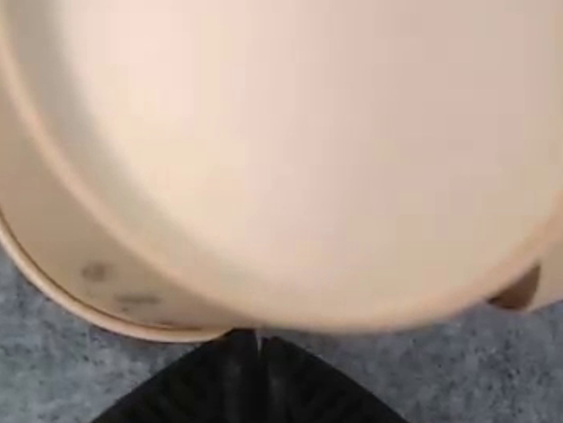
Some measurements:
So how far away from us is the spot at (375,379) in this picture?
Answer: About 0.145 meters
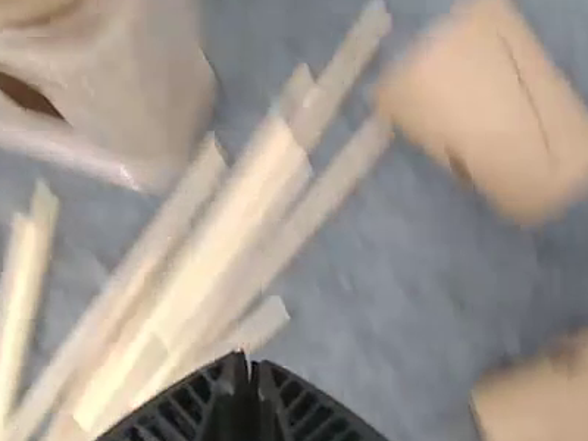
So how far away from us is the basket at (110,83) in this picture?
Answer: About 0.194 meters
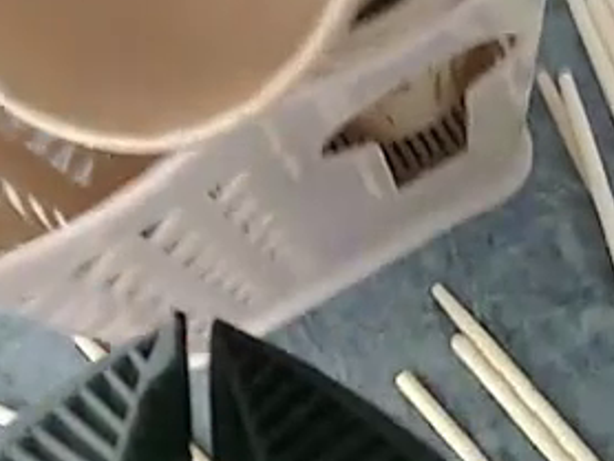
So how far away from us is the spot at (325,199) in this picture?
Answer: About 0.247 meters
